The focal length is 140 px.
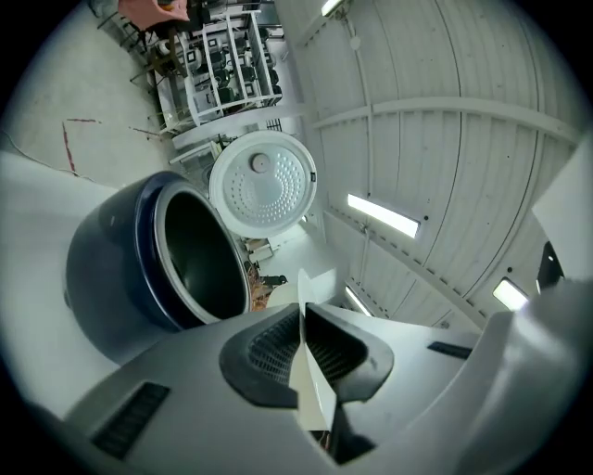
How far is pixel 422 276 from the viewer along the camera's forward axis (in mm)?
1537

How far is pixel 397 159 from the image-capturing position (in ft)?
4.780

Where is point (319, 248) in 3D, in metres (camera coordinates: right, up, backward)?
(0.588, -0.367, -4.204)

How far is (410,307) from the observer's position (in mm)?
2072

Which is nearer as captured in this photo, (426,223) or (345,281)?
(426,223)

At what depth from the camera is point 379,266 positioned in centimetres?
263.3

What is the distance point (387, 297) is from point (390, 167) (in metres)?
2.608

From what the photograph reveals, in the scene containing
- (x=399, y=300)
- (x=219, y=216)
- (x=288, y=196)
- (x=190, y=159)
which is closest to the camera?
(x=219, y=216)

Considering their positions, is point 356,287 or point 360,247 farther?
point 356,287

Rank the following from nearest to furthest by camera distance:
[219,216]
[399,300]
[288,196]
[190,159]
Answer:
[219,216]
[288,196]
[190,159]
[399,300]

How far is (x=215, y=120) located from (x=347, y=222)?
3283 millimetres

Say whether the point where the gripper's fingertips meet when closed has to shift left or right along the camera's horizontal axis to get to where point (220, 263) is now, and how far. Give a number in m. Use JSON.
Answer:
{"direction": "left", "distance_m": 0.181}

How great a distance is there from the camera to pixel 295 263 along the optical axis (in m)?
3.917

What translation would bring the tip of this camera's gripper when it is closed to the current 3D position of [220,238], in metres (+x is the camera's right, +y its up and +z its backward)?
(-0.181, 0.047, -0.173)

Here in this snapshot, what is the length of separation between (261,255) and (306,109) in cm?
381.6

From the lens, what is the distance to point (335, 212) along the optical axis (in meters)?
3.304

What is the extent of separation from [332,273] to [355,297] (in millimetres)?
861

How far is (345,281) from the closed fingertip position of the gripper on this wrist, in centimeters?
436.8

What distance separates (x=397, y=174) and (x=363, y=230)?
3.260 ft

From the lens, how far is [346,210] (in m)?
2.980

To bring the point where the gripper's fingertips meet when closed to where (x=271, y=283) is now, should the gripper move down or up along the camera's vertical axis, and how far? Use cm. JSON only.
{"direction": "down", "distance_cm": 91.9}

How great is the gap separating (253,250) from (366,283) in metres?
3.353

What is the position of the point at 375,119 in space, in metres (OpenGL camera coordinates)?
(1.030, 1.591, -1.429)

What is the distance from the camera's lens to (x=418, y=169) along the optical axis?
1267mm

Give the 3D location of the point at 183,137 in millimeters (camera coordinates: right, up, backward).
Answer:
(-2070, 1758, -1753)

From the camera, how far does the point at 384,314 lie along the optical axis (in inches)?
113.65

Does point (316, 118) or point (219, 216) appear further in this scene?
point (316, 118)
